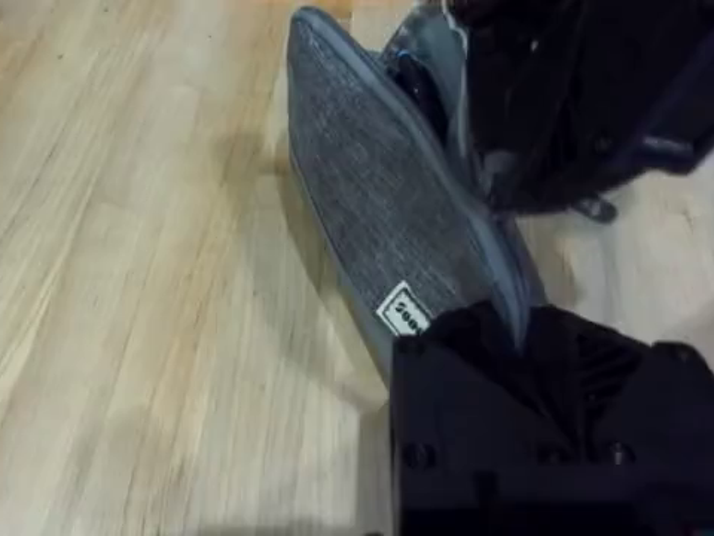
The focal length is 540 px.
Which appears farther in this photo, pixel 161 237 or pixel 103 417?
pixel 161 237

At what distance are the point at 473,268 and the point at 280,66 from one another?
0.249 meters

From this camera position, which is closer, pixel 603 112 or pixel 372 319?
pixel 603 112

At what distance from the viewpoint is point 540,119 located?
0.154m

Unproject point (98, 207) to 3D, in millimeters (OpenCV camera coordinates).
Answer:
(-146, -34, 314)

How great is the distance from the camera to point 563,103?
142 mm

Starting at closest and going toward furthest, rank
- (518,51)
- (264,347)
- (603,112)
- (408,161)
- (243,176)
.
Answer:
(603,112)
(518,51)
(408,161)
(264,347)
(243,176)

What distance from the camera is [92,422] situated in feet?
0.830

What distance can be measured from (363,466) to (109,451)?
0.374 ft

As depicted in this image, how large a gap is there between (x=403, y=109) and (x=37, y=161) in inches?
9.46

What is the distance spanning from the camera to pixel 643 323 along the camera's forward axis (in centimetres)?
27.7

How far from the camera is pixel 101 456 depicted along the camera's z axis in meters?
0.245

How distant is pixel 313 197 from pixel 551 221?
14.4 centimetres

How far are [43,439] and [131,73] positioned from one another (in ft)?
0.787

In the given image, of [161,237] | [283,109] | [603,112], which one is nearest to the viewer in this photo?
[603,112]

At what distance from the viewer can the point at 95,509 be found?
23.4cm

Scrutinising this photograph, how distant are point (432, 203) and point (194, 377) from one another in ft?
0.474

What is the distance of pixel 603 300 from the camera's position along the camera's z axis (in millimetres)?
285

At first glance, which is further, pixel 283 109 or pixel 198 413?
pixel 283 109

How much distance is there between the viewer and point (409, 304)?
217 millimetres

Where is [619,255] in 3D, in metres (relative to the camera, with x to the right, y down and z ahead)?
(0.148, -0.007, 0.299)

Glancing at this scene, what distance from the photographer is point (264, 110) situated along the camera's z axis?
35.3cm

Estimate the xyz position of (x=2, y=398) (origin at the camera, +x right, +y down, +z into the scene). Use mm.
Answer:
(-165, 61, 259)
